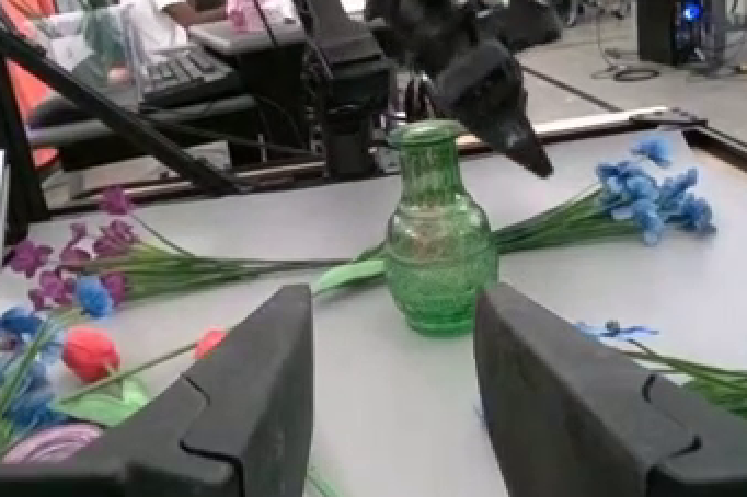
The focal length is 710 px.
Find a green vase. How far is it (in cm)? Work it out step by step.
Position in the image: (441, 255)
Edges: (442, 121), (442, 333)
Apparent size = 333 - 121 = 212 px
Physical size ~ 14.0 cm
Distance from the camera = focal length * physical size / apparent size = 710 * 14.0 / 212 = 46.9 cm
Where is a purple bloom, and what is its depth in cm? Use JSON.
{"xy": [33, 255], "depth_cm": 62.9}
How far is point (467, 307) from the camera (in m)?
0.466
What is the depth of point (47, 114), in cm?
107.7
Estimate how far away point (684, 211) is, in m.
0.562
